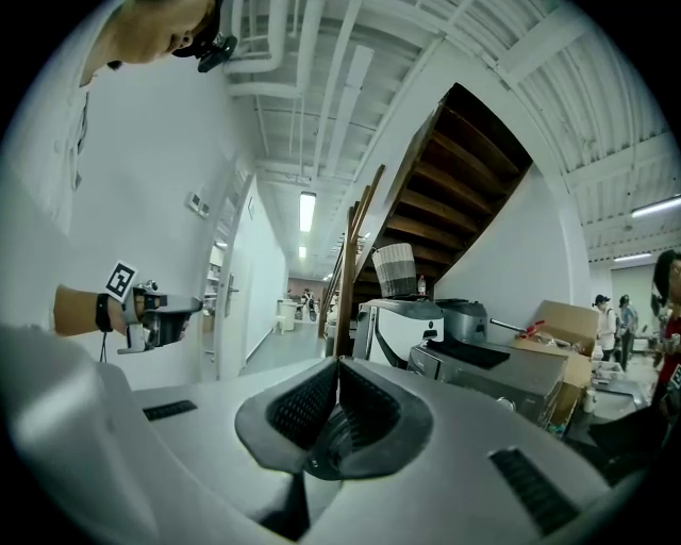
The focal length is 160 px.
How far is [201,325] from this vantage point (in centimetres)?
84.7

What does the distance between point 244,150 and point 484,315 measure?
2703 mm

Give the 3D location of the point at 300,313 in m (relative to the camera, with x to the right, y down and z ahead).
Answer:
(-1.065, 0.983, 4.048)

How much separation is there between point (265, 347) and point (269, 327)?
857 mm

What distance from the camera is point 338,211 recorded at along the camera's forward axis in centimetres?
257.4

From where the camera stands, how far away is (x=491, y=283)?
141.8cm

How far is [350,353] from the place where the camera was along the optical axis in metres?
1.969

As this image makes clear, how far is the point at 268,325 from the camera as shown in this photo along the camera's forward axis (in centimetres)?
320.8

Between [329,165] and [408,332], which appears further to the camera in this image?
[329,165]

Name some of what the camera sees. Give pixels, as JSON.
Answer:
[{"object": "washing machine", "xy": [483, 373]}]

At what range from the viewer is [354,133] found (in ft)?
4.106

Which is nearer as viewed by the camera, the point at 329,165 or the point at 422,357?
the point at 422,357

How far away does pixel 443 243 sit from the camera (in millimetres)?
1649

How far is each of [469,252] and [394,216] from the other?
1170 mm

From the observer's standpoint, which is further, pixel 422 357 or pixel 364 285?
pixel 364 285

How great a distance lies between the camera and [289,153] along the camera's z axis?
4.303 ft

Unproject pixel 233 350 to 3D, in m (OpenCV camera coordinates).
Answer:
(-1.034, 0.719, 1.286)

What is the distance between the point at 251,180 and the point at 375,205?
1295mm
